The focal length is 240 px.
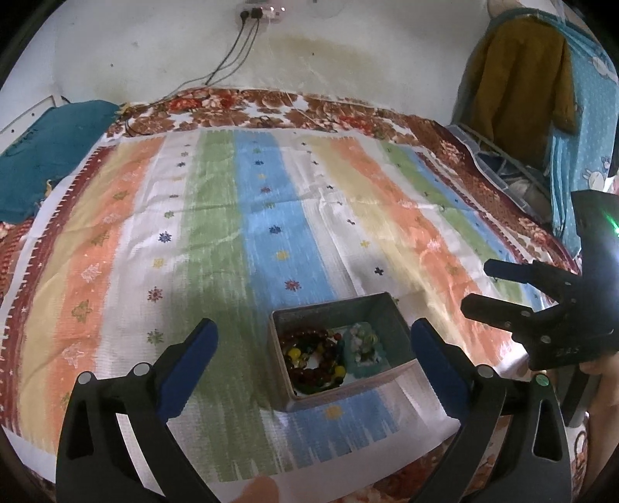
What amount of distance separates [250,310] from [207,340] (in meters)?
0.19

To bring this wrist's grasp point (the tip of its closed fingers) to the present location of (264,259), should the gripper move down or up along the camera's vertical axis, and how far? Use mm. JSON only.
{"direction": "up", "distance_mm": 30}

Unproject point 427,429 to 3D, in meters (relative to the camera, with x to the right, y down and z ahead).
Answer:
(0.133, 0.204, 0.200)

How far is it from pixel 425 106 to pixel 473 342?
126.4 cm

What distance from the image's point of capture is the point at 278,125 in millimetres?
731

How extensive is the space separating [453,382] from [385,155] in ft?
2.67

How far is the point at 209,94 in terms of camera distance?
2.419 ft

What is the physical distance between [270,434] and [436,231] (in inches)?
20.46

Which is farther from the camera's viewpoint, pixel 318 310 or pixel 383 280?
pixel 383 280

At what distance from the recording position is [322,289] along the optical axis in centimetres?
33.6

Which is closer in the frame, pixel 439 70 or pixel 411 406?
pixel 411 406

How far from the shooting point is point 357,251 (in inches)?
15.61

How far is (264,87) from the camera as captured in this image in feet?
2.65

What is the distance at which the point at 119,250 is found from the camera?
28.6 centimetres

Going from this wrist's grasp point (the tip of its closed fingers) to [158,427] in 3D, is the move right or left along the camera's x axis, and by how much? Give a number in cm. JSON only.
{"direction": "left", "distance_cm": 4.3}

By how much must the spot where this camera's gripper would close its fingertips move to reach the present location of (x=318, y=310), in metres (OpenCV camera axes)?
(0.006, 0.024, 0.119)

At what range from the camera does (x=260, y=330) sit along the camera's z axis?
0.887 ft

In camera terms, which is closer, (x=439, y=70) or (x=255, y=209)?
(x=255, y=209)

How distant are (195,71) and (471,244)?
44.83 inches

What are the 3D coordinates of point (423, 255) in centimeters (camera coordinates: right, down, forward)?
(21.7, -0.1, 43.8)

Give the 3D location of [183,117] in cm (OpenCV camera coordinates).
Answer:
(-46.2, -49.0, 64.7)

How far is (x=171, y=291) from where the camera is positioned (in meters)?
0.27

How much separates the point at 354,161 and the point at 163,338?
2.122ft

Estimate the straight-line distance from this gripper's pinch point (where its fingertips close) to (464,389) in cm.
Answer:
8.9

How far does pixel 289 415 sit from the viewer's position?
0.675 ft

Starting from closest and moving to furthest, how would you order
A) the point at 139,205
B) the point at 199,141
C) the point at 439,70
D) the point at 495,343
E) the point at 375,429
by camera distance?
the point at 375,429, the point at 495,343, the point at 139,205, the point at 199,141, the point at 439,70

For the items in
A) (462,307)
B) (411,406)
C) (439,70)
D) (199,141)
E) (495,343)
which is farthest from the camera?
(439,70)
